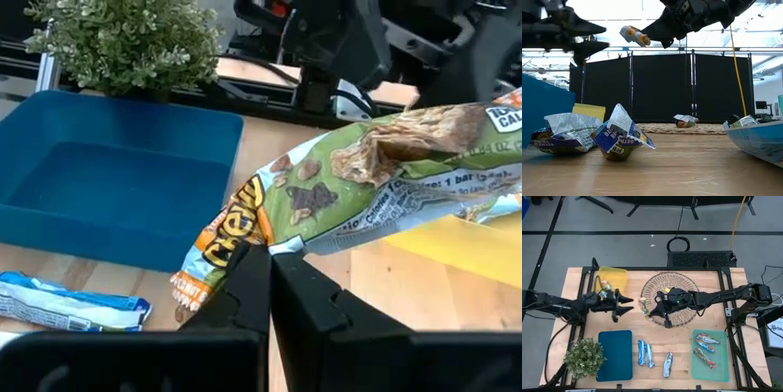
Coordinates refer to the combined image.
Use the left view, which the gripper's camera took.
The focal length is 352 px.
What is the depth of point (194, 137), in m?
0.424
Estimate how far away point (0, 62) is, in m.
0.571
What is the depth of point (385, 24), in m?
0.194
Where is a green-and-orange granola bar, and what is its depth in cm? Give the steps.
Position in the image: (396, 173)
Opposite edges: (347, 126), (386, 235)
Size in the image = √((386 − 347)² + (235 − 126)²) = 116 px
Physical size ≈ 3.6 cm
Distance from the camera = focal length × physical size ÷ size in the image = 352 × 3.6 ÷ 116 = 10.9 cm
